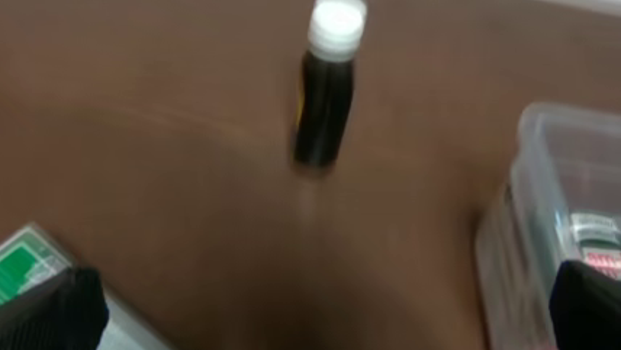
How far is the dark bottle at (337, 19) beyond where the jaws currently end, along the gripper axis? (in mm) Close to 182 millimetres.
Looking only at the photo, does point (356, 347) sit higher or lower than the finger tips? Point (356, 347) is lower in the photo.
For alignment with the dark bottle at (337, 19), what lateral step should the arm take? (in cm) 1.1 centimetres right to line up with the dark bottle at (337, 19).
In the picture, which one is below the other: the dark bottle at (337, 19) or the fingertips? In the picture, the fingertips are below the dark bottle at (337, 19).
